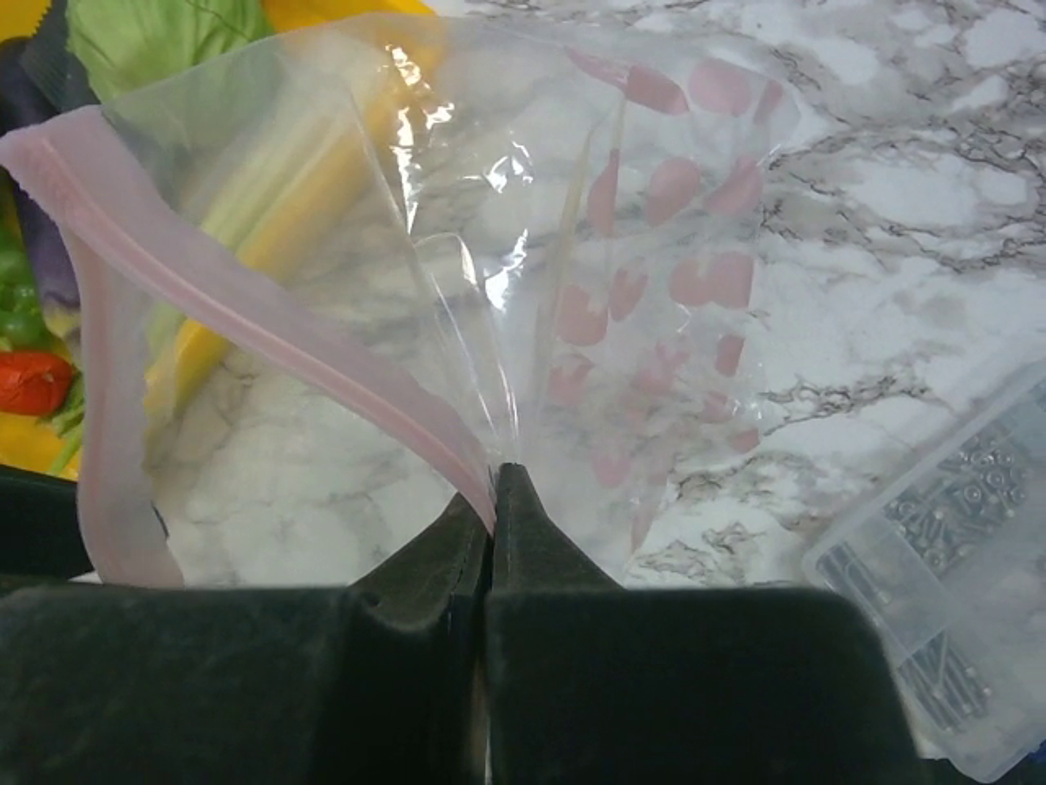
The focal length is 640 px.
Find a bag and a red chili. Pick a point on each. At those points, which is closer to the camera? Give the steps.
Bag: at (379, 249), depth ≈ 40.0 cm
Red chili: at (35, 376), depth ≈ 34.3 cm
Depths: 34.3 < 40.0
Closer to the camera: red chili
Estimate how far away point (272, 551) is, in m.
0.375
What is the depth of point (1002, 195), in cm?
39.8
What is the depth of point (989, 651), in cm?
33.9
